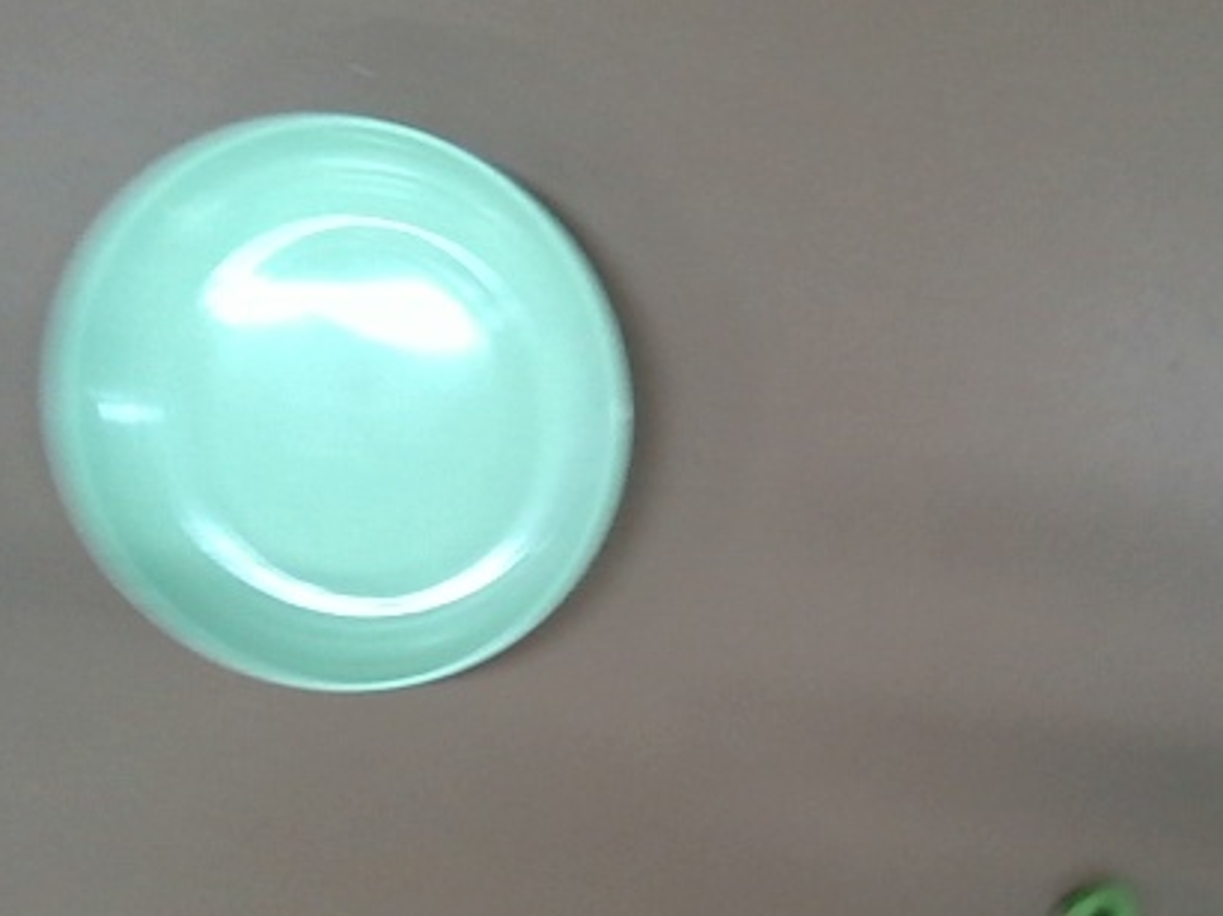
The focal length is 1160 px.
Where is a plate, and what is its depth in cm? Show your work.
Pixel: (334, 376)
Edge pixels: (43, 401), (629, 401)
Size in the image = 629 - 43 = 586 px
True size ≈ 20.3 cm
Depth = focal length × true size / size in the image = 1160 × 20.3 / 586 = 40.2 cm
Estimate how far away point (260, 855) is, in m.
0.45
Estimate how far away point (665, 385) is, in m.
0.42
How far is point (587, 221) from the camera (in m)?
0.41
